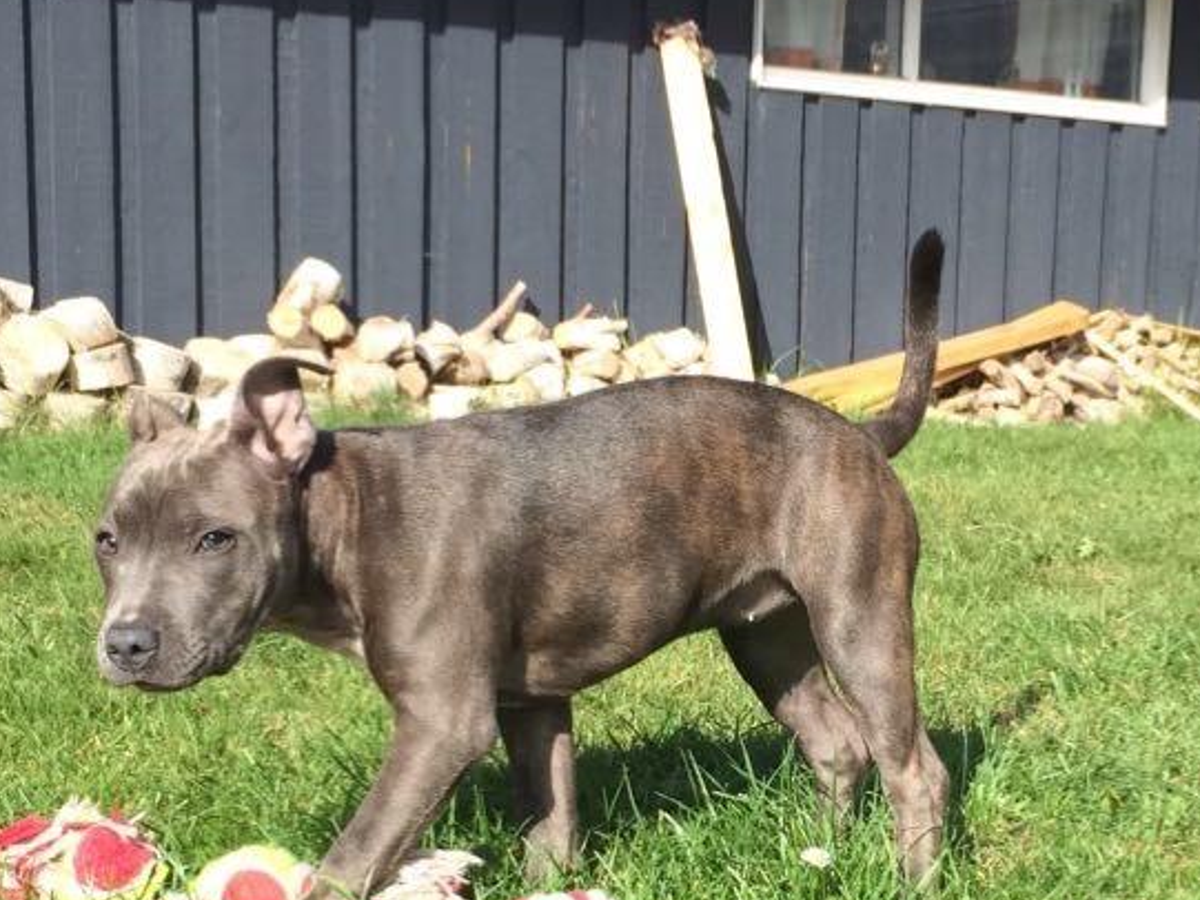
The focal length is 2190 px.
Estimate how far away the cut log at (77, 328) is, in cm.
959.4
